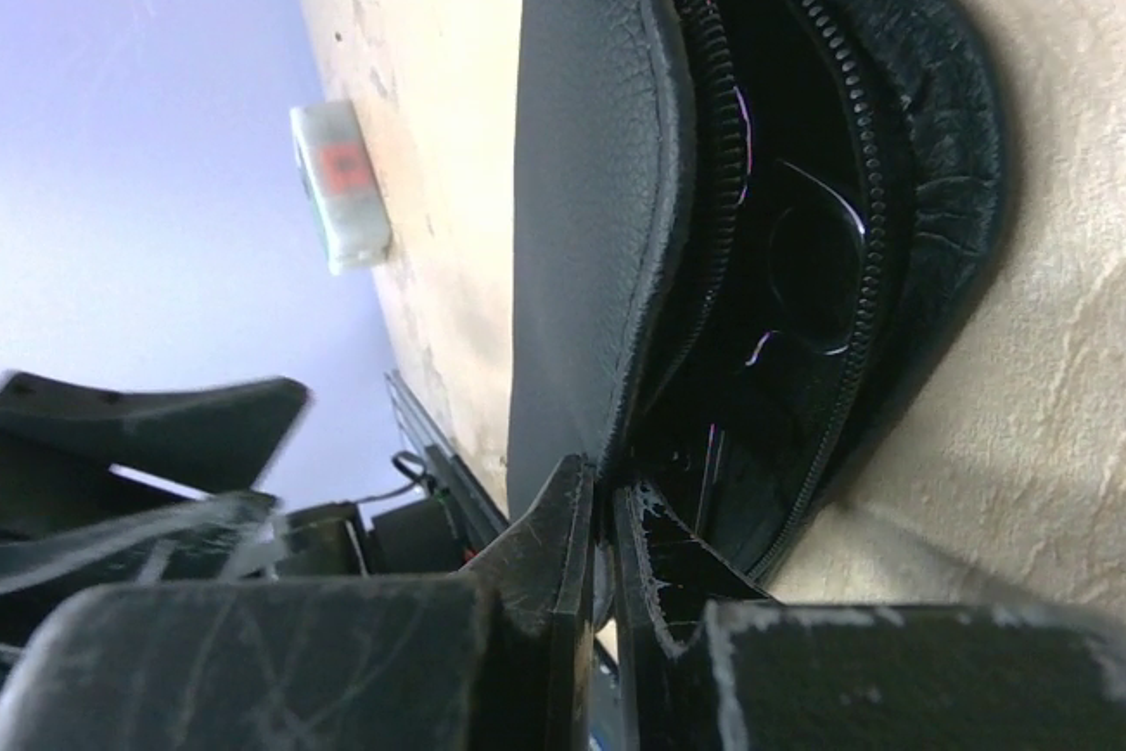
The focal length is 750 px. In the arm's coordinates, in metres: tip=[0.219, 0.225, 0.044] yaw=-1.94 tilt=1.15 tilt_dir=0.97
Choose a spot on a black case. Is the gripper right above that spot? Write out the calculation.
Black case: at (763, 166)
Where the gripper would land: (755, 430)
Error right in the image ≈ 0.009 m
Error up in the image ≈ 0.063 m
Image right, in the arm's axes = (cos(yaw), sin(yaw)) = (cos(-1.94), sin(-1.94)) = (-0.361, -0.933)
Image up, in the arm's axes = (-sin(yaw), cos(yaw)) = (0.933, -0.361)
Move = error right × image right + error up × image up = 0.009 × (-0.361, -0.933) + 0.063 × (0.933, -0.361) = (0.056, -0.031) m
New position = tip + move = (0.219, 0.225) + (0.056, -0.031) = (0.275, 0.194) m
Length of the move = √(0.056² + (-0.031)²) = 0.064 m
Lined up (within 0.02 m)? 0.064 ≥ 0.02, so no
